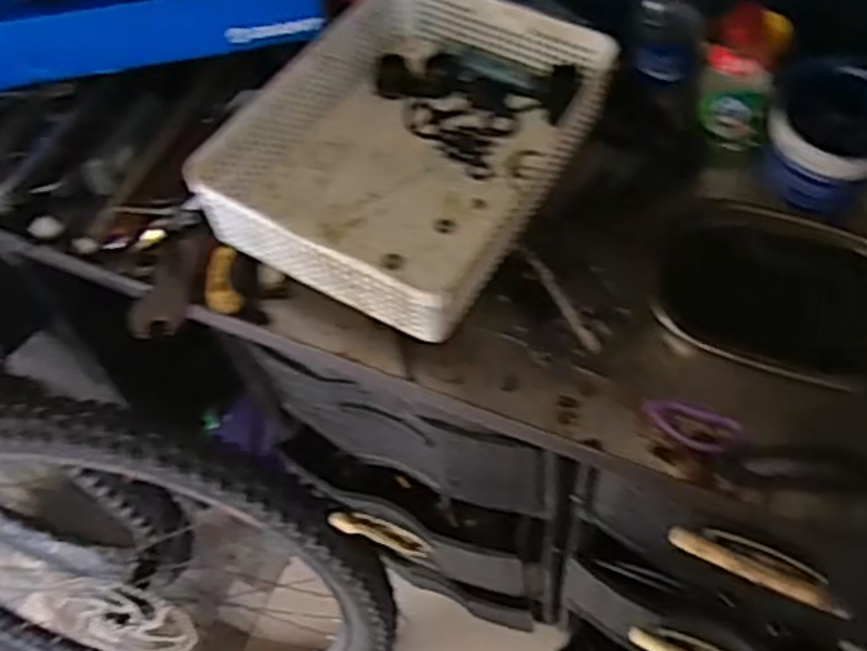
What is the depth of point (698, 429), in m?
0.633
